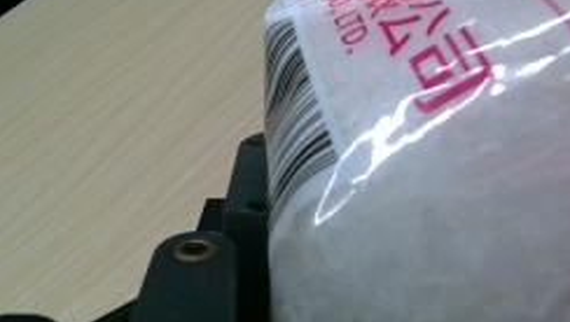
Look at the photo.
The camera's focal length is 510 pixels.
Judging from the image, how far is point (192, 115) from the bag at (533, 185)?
Approximately 8.4 in.
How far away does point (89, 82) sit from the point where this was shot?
Estimated at 12.3 in.
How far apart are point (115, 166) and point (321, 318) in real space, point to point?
Somewhere around 8.1 in.
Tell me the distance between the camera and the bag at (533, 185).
2.4 in from the camera.
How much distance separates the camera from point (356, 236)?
Point (356, 236) sits about 2.7 in away.
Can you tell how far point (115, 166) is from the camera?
Depth: 10.0 in.
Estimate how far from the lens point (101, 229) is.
Approximately 9.0 in.
